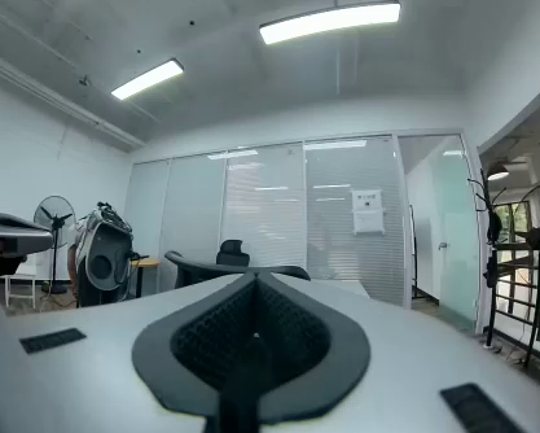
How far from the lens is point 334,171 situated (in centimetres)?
212.0

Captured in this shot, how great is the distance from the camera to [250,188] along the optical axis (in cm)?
236.3

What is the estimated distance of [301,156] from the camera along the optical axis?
2235 mm

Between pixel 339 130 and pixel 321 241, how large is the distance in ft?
4.347

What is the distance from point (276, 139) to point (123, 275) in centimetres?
226.7

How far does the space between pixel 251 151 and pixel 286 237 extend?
3.851 feet

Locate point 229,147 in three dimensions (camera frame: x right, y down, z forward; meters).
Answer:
(-0.541, -0.924, 2.478)

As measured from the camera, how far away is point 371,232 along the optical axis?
1977 mm

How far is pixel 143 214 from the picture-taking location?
2798 mm

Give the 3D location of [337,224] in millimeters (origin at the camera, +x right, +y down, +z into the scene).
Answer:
(722, 101, 2074)

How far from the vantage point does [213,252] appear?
2.400 m

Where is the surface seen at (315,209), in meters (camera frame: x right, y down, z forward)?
(0.500, -0.072, 2.145)

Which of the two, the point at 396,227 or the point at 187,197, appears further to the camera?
the point at 187,197

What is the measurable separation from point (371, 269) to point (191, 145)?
284.6 centimetres

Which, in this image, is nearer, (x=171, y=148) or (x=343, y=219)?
(x=343, y=219)

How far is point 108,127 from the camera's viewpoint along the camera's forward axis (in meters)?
2.253

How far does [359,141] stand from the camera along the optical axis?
81.38 inches

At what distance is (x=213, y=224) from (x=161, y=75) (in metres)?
1.830

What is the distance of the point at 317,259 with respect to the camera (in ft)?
6.871

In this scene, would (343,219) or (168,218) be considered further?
(168,218)

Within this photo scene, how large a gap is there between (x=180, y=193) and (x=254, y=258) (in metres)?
1.397
